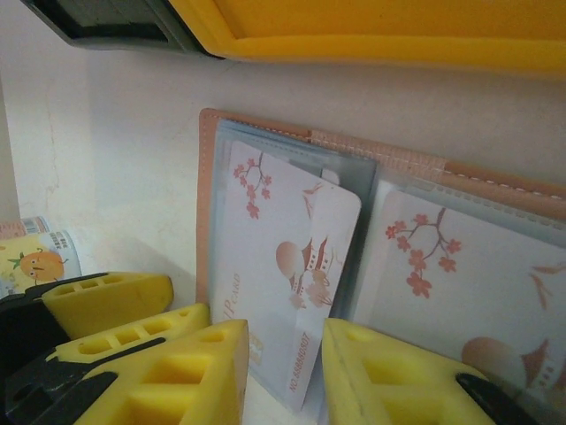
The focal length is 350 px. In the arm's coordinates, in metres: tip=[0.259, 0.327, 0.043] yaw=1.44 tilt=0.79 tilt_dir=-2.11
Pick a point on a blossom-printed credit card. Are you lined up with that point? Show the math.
Blossom-printed credit card: pixel (289, 220)
Where the gripper would land if it went straight down: (323, 315)
Error right in the image ~ -0.014 m
Error up in the image ~ 0.027 m
Image right, in the arm's axes = (cos(yaw), sin(yaw)) = (cos(1.44), sin(1.44)) = (0.130, 0.991)
Image up, in the arm's axes = (-sin(yaw), cos(yaw)) = (-0.991, 0.130)
Move = error right * image right + error up * image up = -0.014 * (0.130, 0.991) + 0.027 * (-0.991, 0.130) = (-0.029, -0.010) m
New position = tip + move = (0.259, 0.327) + (-0.029, -0.010) = (0.230, 0.317) m
Distance to move = sqrt((-0.029)**2 + (-0.010)**2) = 0.031 m
Lined up (within 0.02 m)? 0.031 >= 0.02, so no
